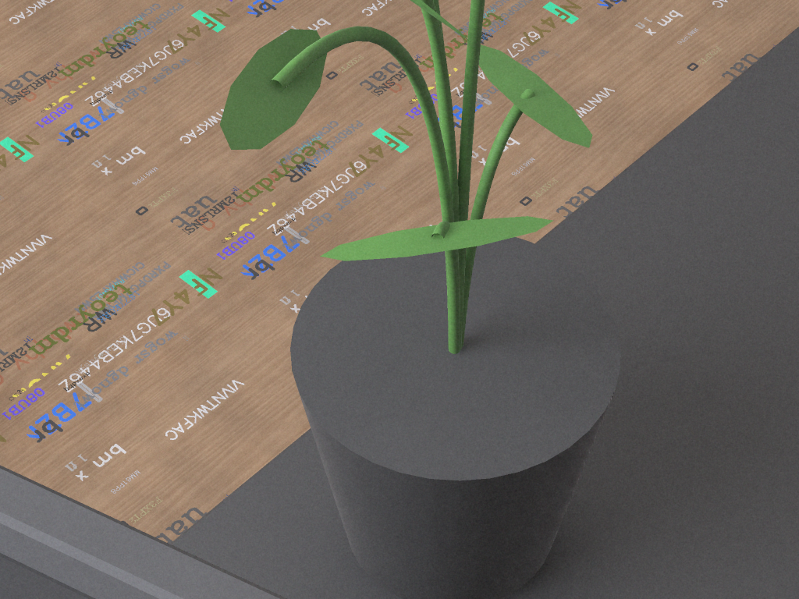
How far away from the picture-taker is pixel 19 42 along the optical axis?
2091 millimetres

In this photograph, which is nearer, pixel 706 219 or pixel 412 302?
pixel 412 302

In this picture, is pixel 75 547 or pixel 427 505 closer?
pixel 75 547

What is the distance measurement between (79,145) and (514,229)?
4.550ft

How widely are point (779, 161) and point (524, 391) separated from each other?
271mm

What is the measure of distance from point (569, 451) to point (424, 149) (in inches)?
51.01

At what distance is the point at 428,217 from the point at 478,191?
1.24 meters

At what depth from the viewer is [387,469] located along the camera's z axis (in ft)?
2.30

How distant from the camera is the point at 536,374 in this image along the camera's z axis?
2.385ft

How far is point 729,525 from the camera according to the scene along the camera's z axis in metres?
0.81

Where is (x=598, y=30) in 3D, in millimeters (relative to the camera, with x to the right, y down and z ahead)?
(199, -268, 2102)

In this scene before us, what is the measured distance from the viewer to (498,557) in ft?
2.48

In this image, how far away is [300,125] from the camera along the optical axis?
6.601 feet

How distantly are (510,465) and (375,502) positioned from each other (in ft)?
0.18

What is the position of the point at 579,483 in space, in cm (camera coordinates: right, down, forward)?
(7.0, 7.2, 82.5)

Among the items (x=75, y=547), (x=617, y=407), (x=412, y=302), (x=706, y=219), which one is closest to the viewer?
(x=75, y=547)

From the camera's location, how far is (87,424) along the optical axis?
1774 mm

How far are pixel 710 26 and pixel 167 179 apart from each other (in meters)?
0.57

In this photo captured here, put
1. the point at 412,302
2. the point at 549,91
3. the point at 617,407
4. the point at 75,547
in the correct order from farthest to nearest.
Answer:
the point at 617,407
the point at 412,302
the point at 549,91
the point at 75,547

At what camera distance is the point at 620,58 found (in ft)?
6.81

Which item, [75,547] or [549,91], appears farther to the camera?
[549,91]

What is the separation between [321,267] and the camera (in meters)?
1.89

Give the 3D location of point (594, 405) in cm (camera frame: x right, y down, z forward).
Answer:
(6.7, 3.6, 71.8)
